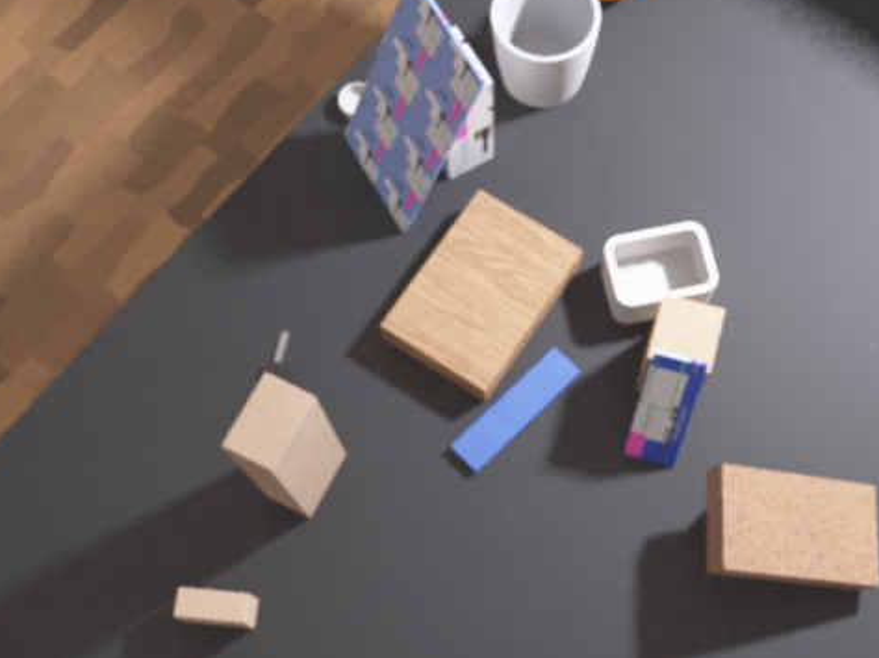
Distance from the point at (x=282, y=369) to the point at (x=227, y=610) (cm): 22.2
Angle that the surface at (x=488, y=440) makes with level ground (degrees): 1
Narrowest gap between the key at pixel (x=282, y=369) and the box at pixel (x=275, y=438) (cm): 4.8
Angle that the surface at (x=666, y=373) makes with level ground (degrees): 57
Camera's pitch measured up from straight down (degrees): 22
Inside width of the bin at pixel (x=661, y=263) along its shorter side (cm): 5.5
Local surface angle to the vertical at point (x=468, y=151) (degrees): 0
